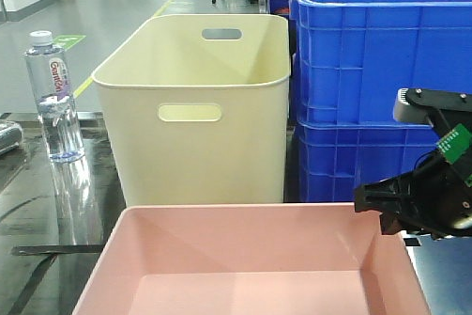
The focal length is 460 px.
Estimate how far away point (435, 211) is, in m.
0.382
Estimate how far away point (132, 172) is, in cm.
61.8
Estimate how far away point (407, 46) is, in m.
0.566
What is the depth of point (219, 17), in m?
0.874
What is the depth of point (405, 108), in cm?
39.5
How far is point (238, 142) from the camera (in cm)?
59.3
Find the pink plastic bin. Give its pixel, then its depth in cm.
(253, 281), 58.3 cm
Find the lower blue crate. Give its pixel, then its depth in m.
(331, 160), 0.638 m
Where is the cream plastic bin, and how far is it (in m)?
(196, 111), 0.946 m
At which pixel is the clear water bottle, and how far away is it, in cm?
(48, 63), 77.1 cm
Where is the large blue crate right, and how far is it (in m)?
(363, 35), 0.558 m
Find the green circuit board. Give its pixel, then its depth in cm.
(458, 143), 34.1 cm
